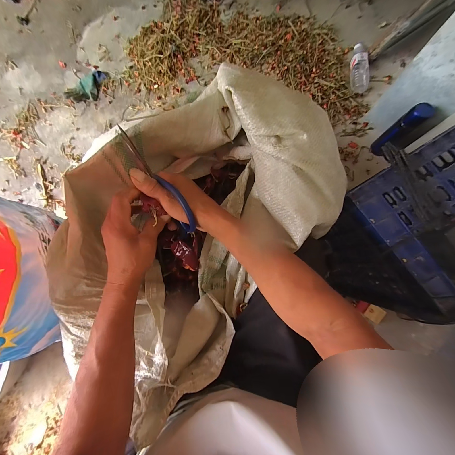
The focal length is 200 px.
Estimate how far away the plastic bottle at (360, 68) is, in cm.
90.4
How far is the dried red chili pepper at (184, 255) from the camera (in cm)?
43.6
